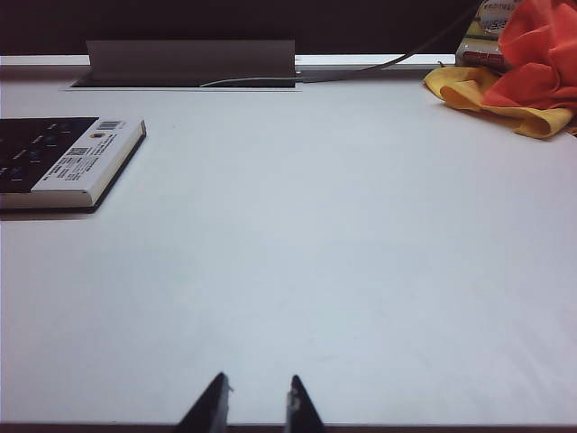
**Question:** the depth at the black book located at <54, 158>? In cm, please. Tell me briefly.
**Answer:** About 41.2cm from the camera.

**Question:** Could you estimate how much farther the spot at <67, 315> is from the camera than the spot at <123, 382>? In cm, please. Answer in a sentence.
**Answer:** It's 4.1cm deeper.

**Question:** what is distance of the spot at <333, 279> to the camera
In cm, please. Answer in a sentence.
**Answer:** It's roughly 29.9cm from the lens.

